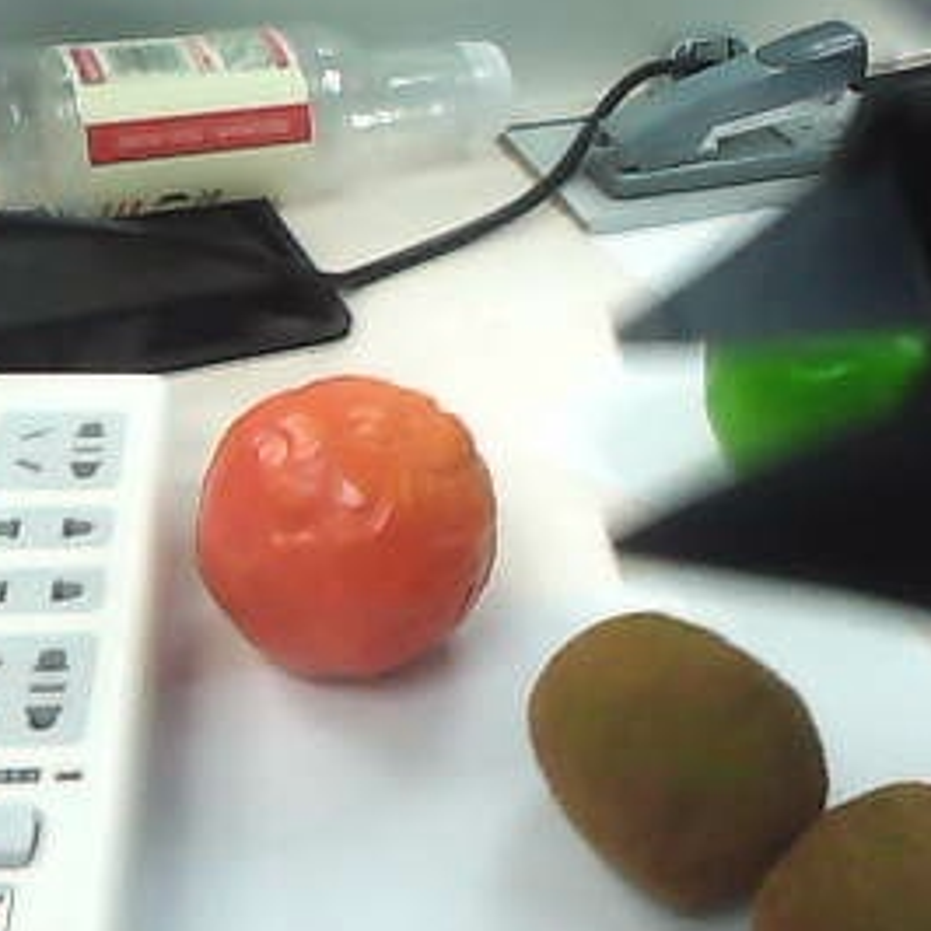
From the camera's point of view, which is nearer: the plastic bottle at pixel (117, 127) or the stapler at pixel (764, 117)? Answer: The plastic bottle
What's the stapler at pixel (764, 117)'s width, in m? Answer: 0.050 meters
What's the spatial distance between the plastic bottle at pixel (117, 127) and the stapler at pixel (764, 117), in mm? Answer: 262 millimeters
